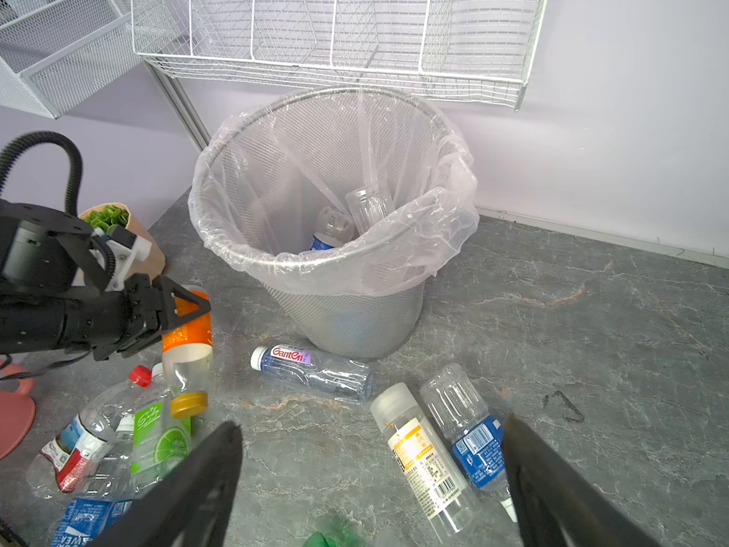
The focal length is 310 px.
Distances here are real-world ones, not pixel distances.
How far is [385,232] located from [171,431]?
1.306 feet

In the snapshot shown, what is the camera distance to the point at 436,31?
16.79 inches

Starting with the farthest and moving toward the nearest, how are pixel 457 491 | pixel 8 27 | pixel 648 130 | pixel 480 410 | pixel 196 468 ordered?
1. pixel 8 27
2. pixel 648 130
3. pixel 480 410
4. pixel 457 491
5. pixel 196 468

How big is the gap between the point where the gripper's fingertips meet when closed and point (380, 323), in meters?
0.286

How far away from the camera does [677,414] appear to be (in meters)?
0.388

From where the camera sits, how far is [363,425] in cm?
43.5

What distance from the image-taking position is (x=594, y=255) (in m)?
0.520

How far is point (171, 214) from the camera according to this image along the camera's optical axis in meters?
0.740

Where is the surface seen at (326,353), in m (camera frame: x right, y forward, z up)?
(-0.054, 0.452, -0.108)

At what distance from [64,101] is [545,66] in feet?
2.266

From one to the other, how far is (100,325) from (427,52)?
532 millimetres

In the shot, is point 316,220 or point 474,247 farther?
point 474,247

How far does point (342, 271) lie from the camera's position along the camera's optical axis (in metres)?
0.246

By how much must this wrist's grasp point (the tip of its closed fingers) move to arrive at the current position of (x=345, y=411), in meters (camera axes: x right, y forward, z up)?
(-0.028, 0.352, -0.137)

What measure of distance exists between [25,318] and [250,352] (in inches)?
10.98

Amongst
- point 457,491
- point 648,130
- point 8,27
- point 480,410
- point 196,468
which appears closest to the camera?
point 196,468

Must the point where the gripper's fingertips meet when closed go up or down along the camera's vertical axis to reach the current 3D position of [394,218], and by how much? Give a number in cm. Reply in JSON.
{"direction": "up", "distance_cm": 8.7}

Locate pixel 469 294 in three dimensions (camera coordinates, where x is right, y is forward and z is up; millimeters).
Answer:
(179, 516, -33)

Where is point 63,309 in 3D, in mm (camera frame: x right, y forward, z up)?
(-286, 299, -32)

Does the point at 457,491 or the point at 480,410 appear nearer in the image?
the point at 457,491

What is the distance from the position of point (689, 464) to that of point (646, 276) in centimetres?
25.3

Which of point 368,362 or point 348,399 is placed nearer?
point 348,399

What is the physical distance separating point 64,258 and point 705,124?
2.436 feet

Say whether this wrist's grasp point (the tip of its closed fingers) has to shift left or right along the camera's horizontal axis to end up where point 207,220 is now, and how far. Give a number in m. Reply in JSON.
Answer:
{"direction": "left", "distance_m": 0.143}

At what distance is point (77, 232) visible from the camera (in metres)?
0.281

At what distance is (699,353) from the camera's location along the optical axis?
41.9cm

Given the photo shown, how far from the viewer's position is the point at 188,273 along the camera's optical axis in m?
0.634
